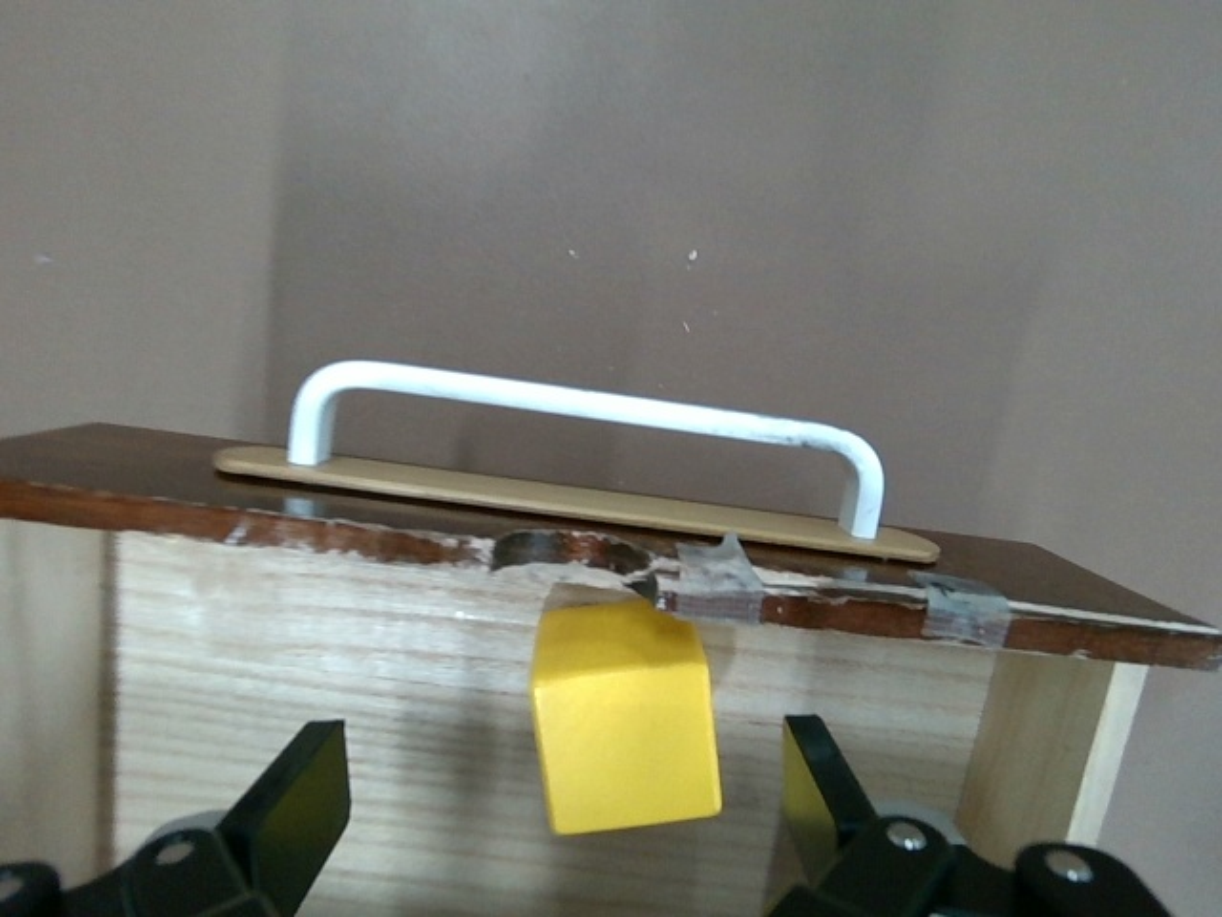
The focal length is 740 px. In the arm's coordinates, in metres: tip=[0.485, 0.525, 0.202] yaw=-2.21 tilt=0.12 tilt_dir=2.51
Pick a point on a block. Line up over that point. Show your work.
Block: pixel (623, 723)
Spot straight below the gripper: (574, 641)
Offset right in the image ~ 0.013 m
Offset up in the image ~ -0.018 m
Image right, in the arm's axes = (cos(yaw), sin(yaw)) = (cos(-2.21), sin(-2.21)) = (-0.597, -0.803)
Image up, in the arm's axes = (-sin(yaw), cos(yaw)) = (0.803, -0.597)
Move = offset right * image right + offset up * image up = 0.013 * (-0.597, -0.803) + (-0.018) * (0.803, -0.597) = (-0.022, 0.000) m
Goal = tip + move = (0.485, 0.525) + (-0.022, 0.000) = (0.463, 0.525) m
Distance to move = sqrt((-0.022)**2 + 0.000**2) = 0.022 m
Lined up to begin with (within 0.02 m)? 0.022 >= 0.02, so no
